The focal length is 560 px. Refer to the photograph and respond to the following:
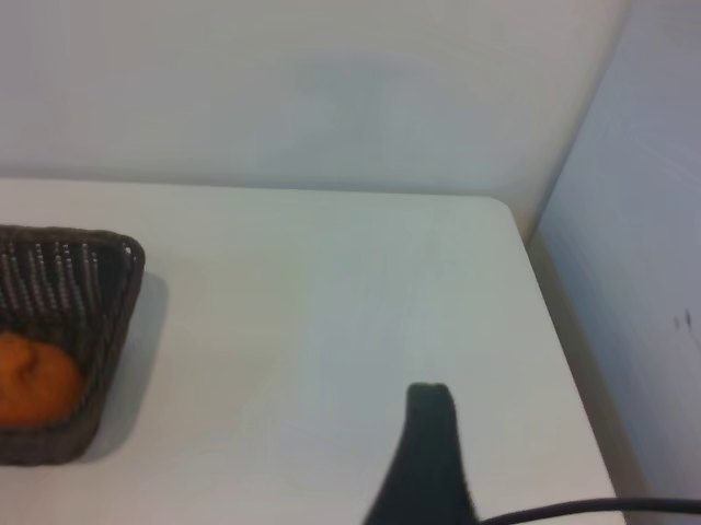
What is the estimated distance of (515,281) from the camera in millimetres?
647

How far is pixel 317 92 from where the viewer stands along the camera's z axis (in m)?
0.640

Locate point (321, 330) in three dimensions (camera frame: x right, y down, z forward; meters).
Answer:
(-0.034, 0.083, 0.577)

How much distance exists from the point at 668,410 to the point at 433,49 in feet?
1.393

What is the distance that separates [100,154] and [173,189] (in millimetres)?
101

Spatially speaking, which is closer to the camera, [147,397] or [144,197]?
[147,397]

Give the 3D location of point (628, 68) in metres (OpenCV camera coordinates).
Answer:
(0.284, -0.189, 0.588)

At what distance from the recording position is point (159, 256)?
2.135ft

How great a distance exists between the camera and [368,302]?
611 mm

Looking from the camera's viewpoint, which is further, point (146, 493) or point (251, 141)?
point (251, 141)

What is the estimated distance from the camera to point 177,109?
64.8 cm

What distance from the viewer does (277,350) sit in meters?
0.555

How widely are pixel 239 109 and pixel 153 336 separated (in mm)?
273

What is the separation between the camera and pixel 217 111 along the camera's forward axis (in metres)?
0.652

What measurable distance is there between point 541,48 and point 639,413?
39.2 cm

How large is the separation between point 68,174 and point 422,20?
0.462 metres

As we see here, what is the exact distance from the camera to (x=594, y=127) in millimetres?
656

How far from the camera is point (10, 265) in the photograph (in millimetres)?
520

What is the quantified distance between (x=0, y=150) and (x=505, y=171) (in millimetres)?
613

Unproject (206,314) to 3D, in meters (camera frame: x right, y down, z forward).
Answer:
(-0.153, 0.067, 0.585)

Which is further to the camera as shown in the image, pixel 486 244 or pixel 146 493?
pixel 486 244
